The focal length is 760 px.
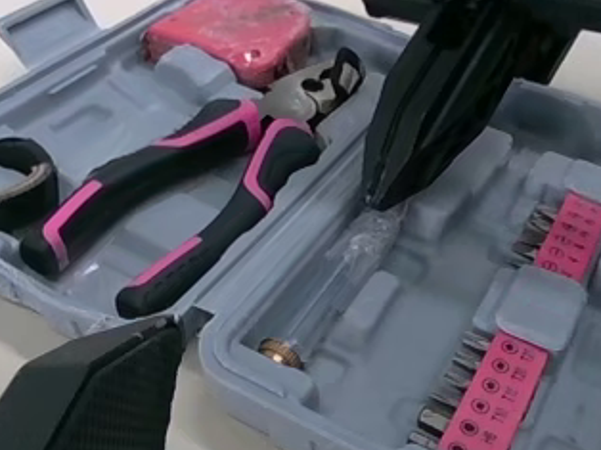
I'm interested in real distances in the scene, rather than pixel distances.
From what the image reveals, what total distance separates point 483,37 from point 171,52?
142 mm

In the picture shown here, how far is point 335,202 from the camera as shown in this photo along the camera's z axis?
24.7 cm

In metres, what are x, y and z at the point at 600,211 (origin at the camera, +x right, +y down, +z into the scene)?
(0.104, -0.005, 0.253)

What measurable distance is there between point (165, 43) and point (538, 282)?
0.626ft

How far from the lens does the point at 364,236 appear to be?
24.2 cm

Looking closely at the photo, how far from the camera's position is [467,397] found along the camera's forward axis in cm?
19.1

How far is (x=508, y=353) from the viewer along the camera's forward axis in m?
0.202

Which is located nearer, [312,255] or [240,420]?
[240,420]

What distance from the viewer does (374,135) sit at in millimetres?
238

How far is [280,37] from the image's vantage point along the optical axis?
1.062 feet

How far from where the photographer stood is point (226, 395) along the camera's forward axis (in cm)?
19.1

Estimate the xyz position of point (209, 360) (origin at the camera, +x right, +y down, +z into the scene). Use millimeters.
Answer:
(-23, 35, 195)

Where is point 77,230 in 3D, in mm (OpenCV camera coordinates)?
(-68, 2, 237)

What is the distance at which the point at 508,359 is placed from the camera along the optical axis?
0.200 m

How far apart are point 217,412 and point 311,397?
0.099 feet

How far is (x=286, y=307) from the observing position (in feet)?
0.717

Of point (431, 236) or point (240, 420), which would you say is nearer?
point (240, 420)

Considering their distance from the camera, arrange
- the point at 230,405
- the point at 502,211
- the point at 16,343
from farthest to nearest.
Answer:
1. the point at 502,211
2. the point at 16,343
3. the point at 230,405

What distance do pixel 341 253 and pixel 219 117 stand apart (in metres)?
0.074

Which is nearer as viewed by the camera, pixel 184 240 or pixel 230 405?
pixel 230 405

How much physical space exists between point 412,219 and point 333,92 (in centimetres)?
7.6

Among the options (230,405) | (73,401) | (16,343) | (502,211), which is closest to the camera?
(73,401)
